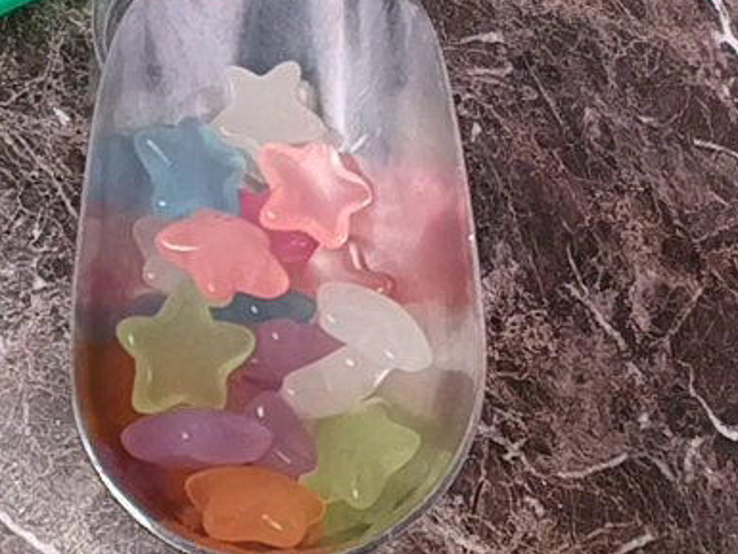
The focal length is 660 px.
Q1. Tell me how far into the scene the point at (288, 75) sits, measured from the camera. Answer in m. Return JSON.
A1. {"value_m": 0.115}

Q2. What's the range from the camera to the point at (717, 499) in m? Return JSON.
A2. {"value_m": 0.329}

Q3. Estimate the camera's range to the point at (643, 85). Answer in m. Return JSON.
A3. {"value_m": 0.320}

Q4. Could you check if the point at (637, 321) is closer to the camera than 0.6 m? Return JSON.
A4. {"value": true}

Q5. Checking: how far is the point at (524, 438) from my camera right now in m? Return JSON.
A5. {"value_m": 0.296}

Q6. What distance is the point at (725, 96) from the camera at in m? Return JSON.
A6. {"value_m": 0.337}

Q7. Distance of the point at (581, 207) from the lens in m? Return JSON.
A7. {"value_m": 0.307}

